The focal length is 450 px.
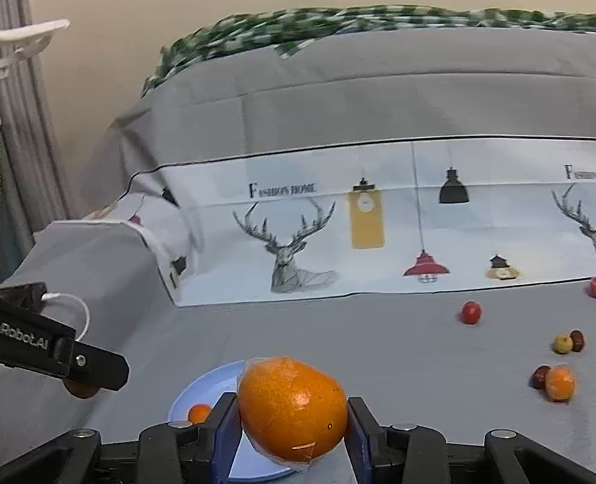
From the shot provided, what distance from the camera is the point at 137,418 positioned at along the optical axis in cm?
49.9

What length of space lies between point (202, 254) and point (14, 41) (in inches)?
24.11

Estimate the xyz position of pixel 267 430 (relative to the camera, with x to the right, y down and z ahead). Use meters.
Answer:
(-0.009, 0.053, 0.119)

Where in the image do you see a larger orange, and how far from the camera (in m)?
[292,409], 0.118 m

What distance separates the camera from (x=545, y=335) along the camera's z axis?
0.54 m

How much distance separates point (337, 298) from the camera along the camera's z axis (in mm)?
722

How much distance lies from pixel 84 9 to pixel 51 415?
1.03 m

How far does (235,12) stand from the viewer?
936mm

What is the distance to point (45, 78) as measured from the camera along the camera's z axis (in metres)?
1.07

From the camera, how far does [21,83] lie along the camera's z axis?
97.0cm

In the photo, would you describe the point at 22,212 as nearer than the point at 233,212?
No

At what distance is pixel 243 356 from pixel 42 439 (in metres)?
0.30

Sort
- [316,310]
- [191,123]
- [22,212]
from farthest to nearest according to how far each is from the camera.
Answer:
1. [22,212]
2. [191,123]
3. [316,310]

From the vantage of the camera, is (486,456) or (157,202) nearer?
(486,456)

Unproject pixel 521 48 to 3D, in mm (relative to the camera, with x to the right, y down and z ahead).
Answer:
(422, -384, 732)

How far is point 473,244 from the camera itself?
0.77 metres

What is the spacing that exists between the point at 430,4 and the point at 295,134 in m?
0.44

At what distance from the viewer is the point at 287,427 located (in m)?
0.12
